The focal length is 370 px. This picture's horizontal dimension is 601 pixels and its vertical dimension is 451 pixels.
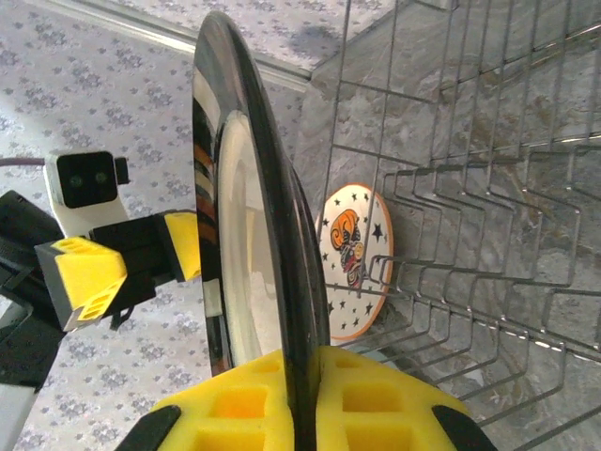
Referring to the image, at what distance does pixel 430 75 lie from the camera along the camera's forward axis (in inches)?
17.40

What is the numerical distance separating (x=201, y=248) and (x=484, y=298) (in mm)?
255

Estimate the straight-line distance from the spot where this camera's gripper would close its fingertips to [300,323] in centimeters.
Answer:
2.9

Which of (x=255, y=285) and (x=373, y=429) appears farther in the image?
(x=255, y=285)

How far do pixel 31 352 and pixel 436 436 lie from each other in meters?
0.396

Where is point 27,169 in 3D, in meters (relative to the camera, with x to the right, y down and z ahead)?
(-0.497, -0.102, 0.658)

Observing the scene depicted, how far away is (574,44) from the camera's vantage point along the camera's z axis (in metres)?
0.293

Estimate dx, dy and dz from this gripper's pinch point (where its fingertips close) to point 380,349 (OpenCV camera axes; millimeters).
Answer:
(97, 117, 358)

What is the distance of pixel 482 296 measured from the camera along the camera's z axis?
337 mm

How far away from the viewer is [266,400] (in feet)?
0.220

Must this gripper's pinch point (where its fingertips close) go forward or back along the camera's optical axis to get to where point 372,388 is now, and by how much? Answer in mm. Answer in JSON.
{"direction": "back", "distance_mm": 22}

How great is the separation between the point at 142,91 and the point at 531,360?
762 mm

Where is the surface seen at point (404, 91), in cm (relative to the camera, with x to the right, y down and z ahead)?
(13.6, -17.8, 48.5)

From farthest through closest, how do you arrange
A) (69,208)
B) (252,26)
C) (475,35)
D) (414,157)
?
(252,26) > (414,157) > (475,35) > (69,208)

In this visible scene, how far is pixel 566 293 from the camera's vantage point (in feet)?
0.890

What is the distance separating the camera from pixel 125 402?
0.753m

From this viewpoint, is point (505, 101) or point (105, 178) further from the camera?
point (505, 101)

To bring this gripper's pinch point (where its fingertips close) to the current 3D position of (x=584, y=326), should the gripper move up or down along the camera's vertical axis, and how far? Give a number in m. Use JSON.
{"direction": "down", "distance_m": 0.036}

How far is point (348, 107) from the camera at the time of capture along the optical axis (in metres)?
0.614

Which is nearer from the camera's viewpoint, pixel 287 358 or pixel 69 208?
pixel 287 358

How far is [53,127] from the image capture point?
0.671 meters

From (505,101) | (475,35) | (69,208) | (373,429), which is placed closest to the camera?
(373,429)

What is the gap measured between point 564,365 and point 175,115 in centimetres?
74.3

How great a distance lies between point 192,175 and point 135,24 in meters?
0.301

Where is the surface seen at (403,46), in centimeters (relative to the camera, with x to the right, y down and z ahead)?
(13.9, -24.6, 50.0)

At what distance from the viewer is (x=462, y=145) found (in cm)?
38.3

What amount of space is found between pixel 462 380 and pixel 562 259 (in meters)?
0.144
